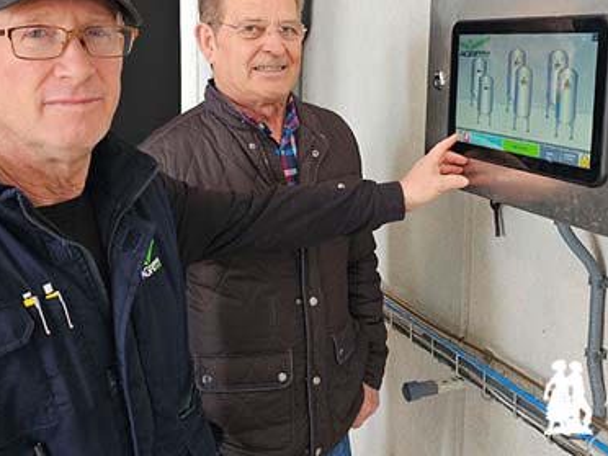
From the camera's viewpoint, the closer of the surface at (471, 226) and the surface at (603, 260) is the surface at (603, 260).
The vector from the touchscreen display located at (533, 92) to the metal conduit pipe located at (594, 317) has a length of 43 cm.
Comparing how far the metal conduit pipe located at (594, 317) and the surface at (92, 76) are from the camera, the nearer is the surface at (92, 76).
The vector from the surface at (471, 226) to the surface at (92, 76) has a length of 103 cm.
Comparing the touchscreen display with the surface at (242, 133), the object at greater depth is the surface at (242, 133).
